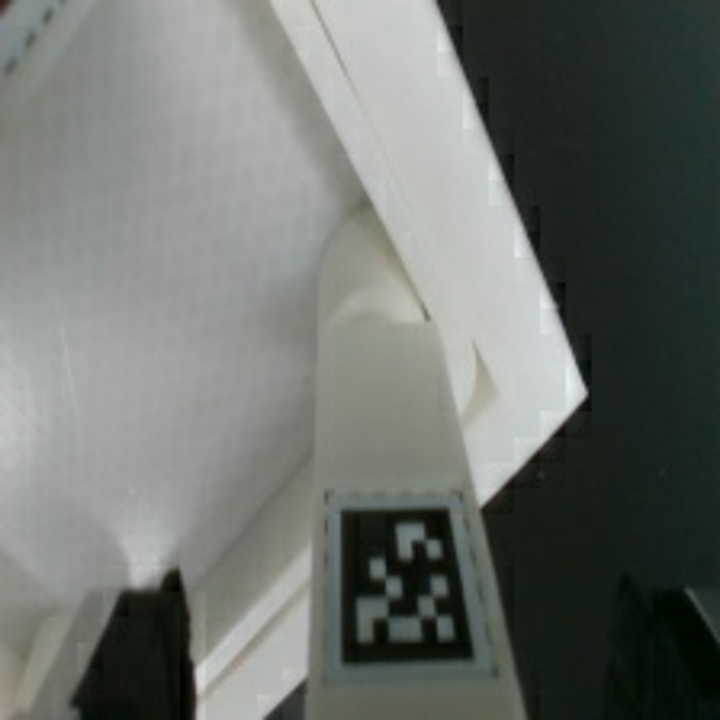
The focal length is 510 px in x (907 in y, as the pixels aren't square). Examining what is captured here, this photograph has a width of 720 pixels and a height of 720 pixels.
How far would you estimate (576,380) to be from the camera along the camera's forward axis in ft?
0.496

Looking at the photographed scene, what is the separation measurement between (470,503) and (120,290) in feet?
0.407

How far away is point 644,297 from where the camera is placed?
178 mm

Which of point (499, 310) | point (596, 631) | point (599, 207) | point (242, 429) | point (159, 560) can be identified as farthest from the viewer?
point (596, 631)

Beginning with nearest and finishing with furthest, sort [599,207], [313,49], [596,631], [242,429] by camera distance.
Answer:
1. [313,49]
2. [599,207]
3. [242,429]
4. [596,631]

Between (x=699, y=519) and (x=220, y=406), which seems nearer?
(x=220, y=406)

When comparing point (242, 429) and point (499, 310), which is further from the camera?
point (242, 429)

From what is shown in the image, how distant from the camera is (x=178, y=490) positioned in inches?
7.68

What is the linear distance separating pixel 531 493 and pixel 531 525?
11 millimetres

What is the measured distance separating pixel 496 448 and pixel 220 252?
9.4 cm

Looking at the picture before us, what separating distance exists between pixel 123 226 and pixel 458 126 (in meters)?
0.103

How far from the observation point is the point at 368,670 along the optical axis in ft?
0.247

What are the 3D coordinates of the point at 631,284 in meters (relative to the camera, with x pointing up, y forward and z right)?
(0.014, 0.176, 0.092)

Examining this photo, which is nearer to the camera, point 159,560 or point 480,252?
point 480,252

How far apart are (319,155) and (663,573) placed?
7.48 inches

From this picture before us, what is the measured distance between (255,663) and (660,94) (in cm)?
17.4

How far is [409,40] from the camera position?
116 millimetres

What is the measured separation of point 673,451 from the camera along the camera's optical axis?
8.06 inches

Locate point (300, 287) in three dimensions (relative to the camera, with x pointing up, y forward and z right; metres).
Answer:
(0.012, 0.167, -0.021)

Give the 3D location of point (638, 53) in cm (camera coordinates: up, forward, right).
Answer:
(4.9, 14.8, 7.9)

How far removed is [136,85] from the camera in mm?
142

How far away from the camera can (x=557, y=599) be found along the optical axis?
232mm

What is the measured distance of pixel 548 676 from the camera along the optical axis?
0.828ft
